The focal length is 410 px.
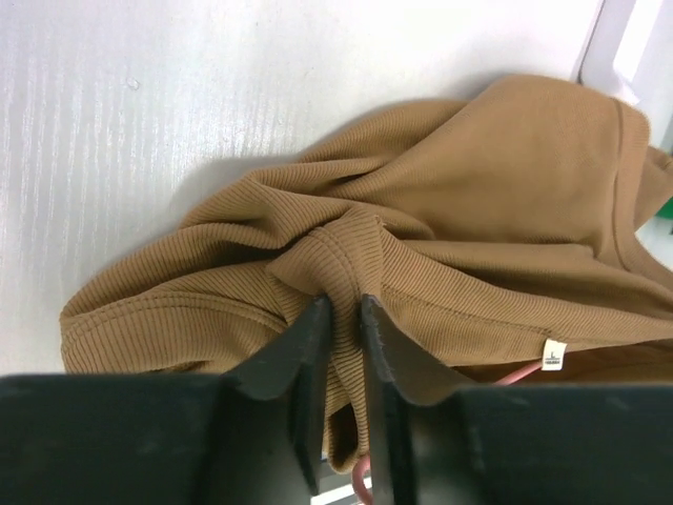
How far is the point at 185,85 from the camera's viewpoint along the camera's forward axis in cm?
13.5

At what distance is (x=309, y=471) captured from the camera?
0.252ft

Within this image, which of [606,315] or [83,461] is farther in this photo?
[606,315]

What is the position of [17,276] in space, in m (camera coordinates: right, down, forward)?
(-0.100, 0.007, 0.125)

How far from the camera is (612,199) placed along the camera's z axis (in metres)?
0.23

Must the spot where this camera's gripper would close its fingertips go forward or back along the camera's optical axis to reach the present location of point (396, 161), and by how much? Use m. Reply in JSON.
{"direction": "forward", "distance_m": 0.022}

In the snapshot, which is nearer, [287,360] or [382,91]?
[287,360]

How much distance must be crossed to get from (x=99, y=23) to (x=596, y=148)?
23.8 cm

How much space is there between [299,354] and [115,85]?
0.329ft

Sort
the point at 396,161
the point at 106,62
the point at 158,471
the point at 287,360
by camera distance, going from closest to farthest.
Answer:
the point at 158,471
the point at 287,360
the point at 106,62
the point at 396,161

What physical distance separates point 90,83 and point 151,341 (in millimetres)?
79

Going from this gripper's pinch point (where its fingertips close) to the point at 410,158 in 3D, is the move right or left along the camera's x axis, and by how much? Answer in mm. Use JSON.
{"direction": "right", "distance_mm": 28}

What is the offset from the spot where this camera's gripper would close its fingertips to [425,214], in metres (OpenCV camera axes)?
(0.037, -0.037, 0.038)

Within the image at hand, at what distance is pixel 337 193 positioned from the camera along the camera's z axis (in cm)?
16.2

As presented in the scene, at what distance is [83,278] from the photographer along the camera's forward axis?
13.5 cm

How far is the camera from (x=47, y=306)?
13.2 centimetres

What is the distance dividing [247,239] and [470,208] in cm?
11.5

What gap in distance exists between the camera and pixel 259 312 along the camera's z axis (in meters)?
0.14

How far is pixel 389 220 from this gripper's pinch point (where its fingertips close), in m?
0.04

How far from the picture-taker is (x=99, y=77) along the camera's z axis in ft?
0.40

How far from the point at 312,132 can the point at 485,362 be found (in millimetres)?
126

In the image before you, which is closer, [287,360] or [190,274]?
[287,360]

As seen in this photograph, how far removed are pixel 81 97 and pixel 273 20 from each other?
2.69 inches

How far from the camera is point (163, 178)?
13.9 centimetres

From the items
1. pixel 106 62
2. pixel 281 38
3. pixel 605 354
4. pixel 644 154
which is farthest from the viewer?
pixel 644 154

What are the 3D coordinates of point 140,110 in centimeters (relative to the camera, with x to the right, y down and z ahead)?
(-6.4, -4.5, 13.0)

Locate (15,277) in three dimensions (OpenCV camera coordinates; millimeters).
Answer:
(-100, 7, 125)
